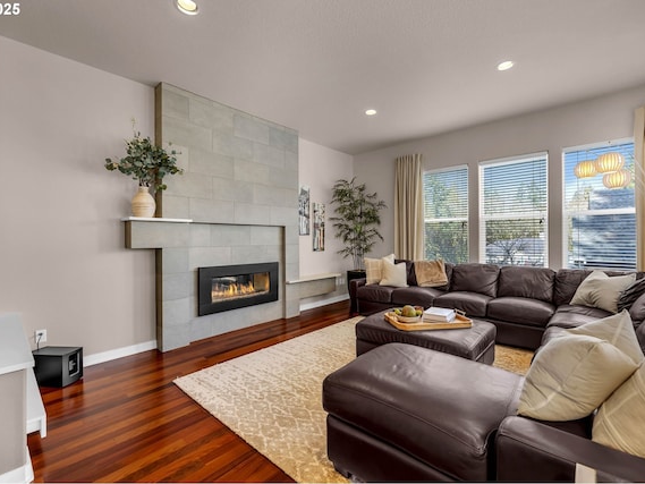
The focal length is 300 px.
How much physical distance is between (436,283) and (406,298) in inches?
21.7

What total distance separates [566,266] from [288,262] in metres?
3.70

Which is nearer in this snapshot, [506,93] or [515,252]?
[506,93]

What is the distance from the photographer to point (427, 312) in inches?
106

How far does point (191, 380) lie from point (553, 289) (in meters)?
3.82

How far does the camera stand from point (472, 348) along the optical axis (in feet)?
7.04

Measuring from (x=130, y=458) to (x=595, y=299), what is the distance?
3.86m

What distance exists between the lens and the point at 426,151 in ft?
16.3

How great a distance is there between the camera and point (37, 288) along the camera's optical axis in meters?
2.63

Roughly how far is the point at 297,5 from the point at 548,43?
2.07 m

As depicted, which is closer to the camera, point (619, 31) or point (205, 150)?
point (619, 31)

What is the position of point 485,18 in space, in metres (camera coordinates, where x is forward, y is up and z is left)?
(2.19, 1.64, -1.20)

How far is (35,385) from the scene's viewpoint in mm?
1968

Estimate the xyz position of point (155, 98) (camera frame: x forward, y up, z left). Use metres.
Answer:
(3.30, 1.54, 1.78)

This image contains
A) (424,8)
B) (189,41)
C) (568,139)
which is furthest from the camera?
(568,139)

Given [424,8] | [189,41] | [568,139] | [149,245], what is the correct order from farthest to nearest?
[568,139]
[149,245]
[189,41]
[424,8]

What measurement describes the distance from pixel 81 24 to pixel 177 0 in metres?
0.86

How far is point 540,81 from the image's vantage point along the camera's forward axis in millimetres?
3094

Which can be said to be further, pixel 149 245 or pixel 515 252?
pixel 515 252

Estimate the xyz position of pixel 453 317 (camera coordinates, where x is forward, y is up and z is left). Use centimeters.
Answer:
(261, -66, -115)

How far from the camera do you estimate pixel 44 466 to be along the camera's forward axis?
63.3 inches

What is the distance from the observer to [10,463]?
146 centimetres

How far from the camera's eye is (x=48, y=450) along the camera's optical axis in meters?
1.73
